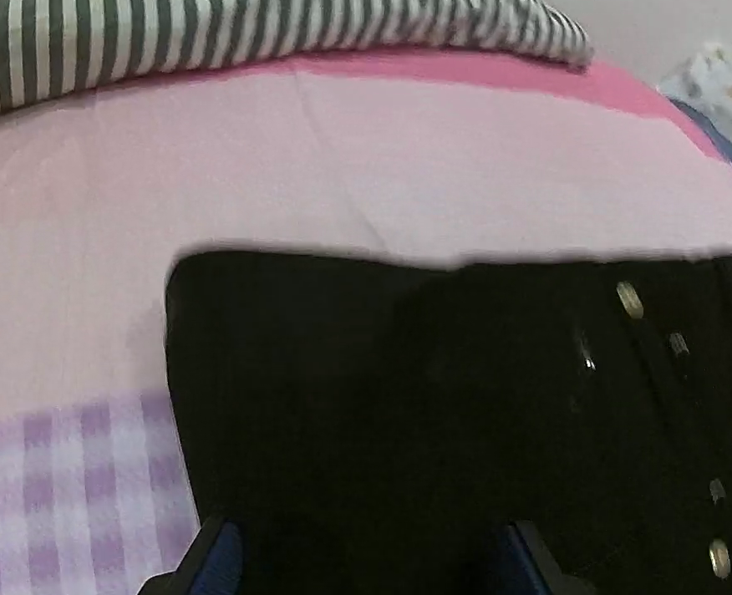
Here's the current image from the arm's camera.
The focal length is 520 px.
- What's the extra depth of the grey-and-white striped blanket at column 49, row 37 beyond the black pants at column 409, row 446?
- 8.9 cm.
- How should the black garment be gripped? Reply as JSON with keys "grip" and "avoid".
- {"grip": "pinch a fold of fabric near an edge", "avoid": "pulling on the shiny metal fittings"}
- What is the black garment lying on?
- The black garment is lying on a pink and purple-checked cloth.
- Which is closer to where the photo was taken from, the surface at column 700, row 107 or the surface at column 631, row 162?
- The surface at column 631, row 162.
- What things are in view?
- In view are a black garment with shiny fittings, a pink and purple-checked cloth, a striped fabric item, part of a white patterned item, and the gripper's fingertips.
